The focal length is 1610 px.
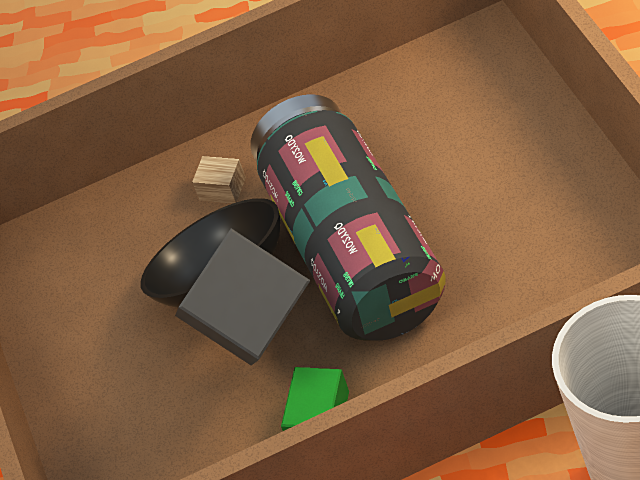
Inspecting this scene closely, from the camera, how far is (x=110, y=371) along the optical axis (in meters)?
0.930

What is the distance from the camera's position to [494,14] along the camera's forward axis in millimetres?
1044

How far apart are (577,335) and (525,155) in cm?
22.2

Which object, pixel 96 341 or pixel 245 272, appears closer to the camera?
pixel 245 272

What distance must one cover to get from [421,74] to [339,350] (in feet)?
0.696

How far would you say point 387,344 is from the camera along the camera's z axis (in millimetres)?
903

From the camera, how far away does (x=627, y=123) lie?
91.4 centimetres

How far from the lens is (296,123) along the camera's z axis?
0.931m

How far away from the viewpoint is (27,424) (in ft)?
3.002

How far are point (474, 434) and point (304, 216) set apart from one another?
0.156m

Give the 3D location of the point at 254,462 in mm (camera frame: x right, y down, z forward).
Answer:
(-32, 109, 788)

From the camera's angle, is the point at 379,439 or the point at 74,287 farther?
the point at 74,287

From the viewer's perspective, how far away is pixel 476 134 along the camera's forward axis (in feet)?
3.231

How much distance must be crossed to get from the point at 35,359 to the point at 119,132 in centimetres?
15.4

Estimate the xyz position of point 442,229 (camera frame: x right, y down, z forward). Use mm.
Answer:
(72, -6, 945)

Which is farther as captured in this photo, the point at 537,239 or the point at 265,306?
the point at 537,239

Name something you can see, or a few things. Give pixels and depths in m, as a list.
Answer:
- jar [346, 219]: 0.880 m

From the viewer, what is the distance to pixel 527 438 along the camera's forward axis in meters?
0.852
